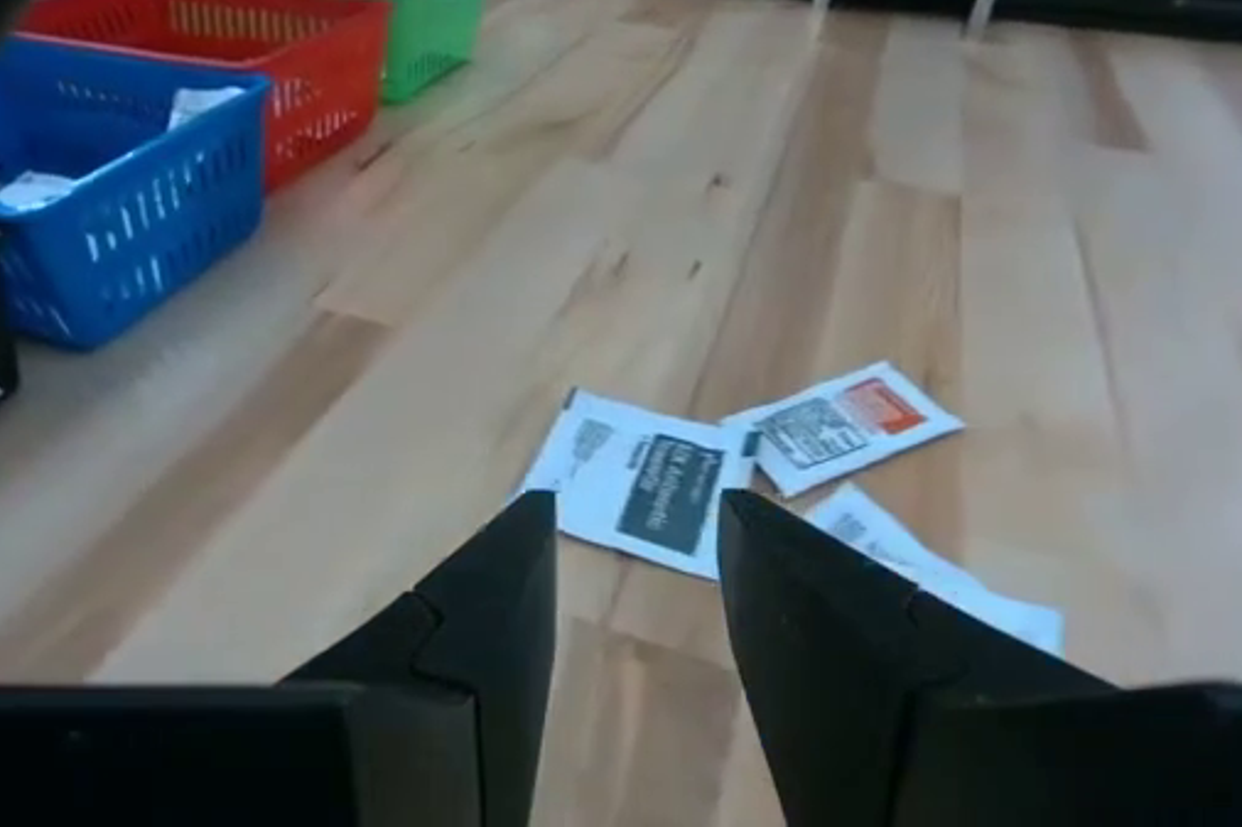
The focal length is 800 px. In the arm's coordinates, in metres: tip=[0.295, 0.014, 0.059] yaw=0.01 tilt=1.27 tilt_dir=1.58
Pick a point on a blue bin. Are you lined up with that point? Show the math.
Blue bin: pixel (60, 111)
Going straight down, the gripper lands at: (627, 784)
Gap right in the image ≈ -0.219 m
Gap up in the image ≈ 0.250 m
Image right, in the arm's axes = (cos(yaw), sin(yaw)) = (cos(0.01), sin(0.01)) = (1.000, 0.010)
Image up, in the arm's axes = (-sin(yaw), cos(yaw)) = (-0.010, 1.000)
Move = gap right × image right + gap up × image up = -0.219 × (1.000, 0.010) + 0.250 × (-0.010, 1.000) = (-0.222, 0.248) m
New position = tip + move = (0.295, 0.014) + (-0.222, 0.248) = (0.073, 0.262) m
Distance to move = √((-0.222)² + 0.248²) = 0.333 m
Lined up (within 0.02 m)? 0.333 ≥ 0.02, so no
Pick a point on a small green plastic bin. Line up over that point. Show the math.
Small green plastic bin: pixel (435, 15)
Going straight down, the gripper lands at: (627, 784)
Gap right in the image ≈ -0.079 m
Gap up in the image ≈ 0.367 m
Image right, in the arm's axes = (cos(yaw), sin(yaw)) = (cos(0.01), sin(0.01)) = (1.000, 0.010)
Image up, in the arm's axes = (-sin(yaw), cos(yaw)) = (-0.010, 1.000)
Move = gap right × image right + gap up × image up = -0.079 × (1.000, 0.010) + 0.367 × (-0.010, 1.000) = (-0.083, 0.366) m
New position = tip + move = (0.295, 0.014) + (-0.083, 0.366) = (0.212, 0.380) m
Distance to move = √((-0.083)² + 0.366²) = 0.375 m
Lined up before the move (within 0.02 m)? 0.375 ≥ 0.02, so no
